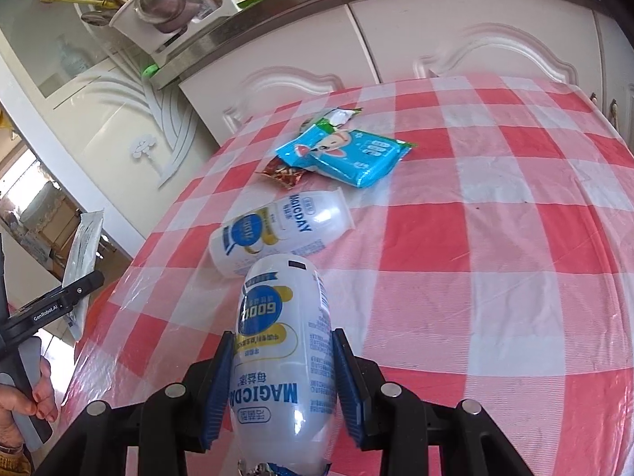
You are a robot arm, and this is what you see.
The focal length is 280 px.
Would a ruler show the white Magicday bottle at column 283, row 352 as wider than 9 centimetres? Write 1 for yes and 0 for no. 0
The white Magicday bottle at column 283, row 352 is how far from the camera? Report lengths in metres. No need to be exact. About 0.09 metres.
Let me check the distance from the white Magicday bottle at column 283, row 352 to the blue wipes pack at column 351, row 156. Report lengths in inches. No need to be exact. About 7 inches.
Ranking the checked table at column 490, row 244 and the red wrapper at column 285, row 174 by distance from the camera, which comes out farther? The red wrapper.
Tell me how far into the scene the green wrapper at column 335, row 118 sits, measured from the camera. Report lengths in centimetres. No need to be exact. About 27 centimetres.
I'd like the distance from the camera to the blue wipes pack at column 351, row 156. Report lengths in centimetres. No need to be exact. About 21 centimetres.
